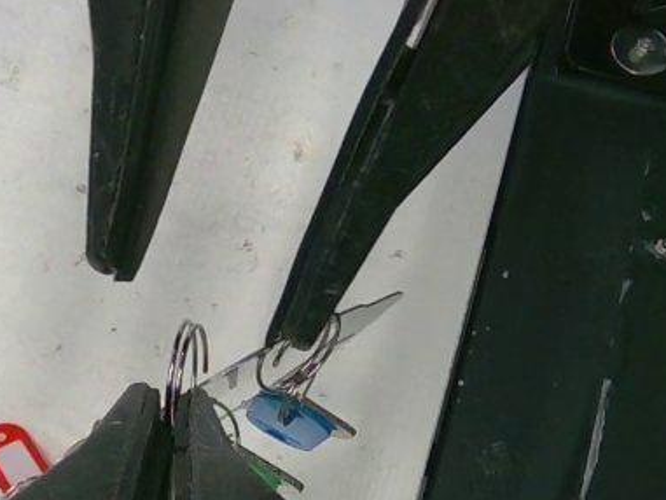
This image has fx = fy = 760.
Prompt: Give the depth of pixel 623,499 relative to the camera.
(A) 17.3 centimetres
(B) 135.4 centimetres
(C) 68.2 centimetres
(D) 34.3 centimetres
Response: D

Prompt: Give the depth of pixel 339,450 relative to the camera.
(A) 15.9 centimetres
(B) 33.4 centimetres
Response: B

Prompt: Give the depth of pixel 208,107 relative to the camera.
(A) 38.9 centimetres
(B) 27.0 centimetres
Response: A

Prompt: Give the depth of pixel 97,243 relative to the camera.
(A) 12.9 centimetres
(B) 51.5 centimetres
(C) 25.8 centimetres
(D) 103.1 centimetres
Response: A

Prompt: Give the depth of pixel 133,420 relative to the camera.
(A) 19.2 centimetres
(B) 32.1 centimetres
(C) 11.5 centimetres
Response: C

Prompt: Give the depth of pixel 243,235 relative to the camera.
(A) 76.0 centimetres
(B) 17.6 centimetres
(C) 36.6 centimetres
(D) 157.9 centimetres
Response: C

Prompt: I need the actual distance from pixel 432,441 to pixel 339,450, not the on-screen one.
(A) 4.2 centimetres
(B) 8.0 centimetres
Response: A

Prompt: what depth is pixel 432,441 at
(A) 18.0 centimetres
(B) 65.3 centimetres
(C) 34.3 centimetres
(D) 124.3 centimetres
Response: C

